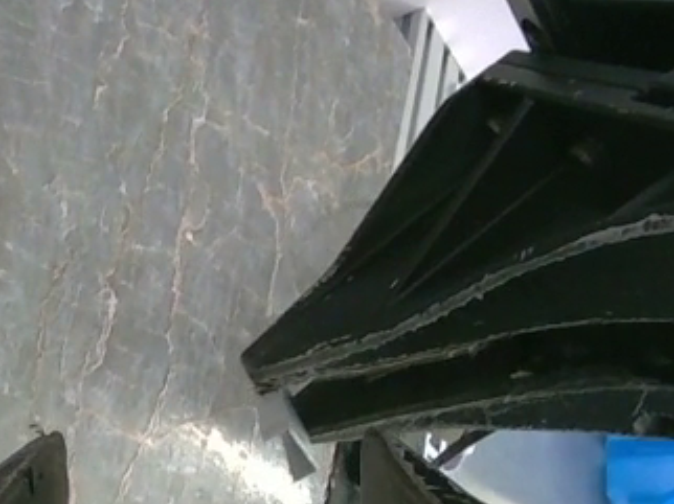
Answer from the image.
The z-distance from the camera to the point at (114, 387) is 33.2 cm.
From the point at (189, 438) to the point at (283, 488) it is 7.6 cm.
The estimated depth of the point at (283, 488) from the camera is 41.7 cm.
